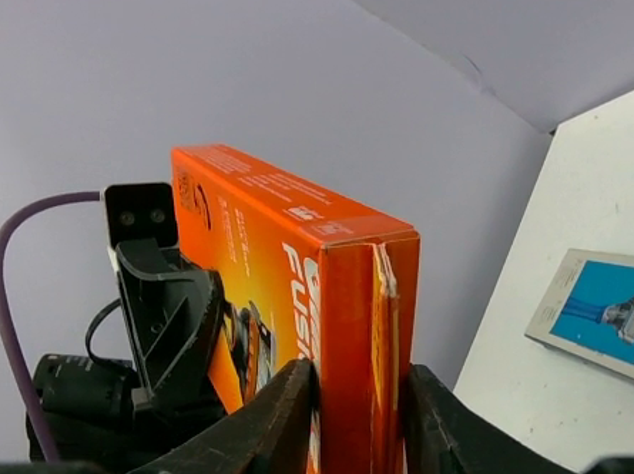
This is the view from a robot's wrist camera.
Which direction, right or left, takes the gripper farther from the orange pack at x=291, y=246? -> Right
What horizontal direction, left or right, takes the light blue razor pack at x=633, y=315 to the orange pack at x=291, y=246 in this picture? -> Left
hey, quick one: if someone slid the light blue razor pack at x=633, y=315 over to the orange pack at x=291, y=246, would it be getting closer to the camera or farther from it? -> Closer
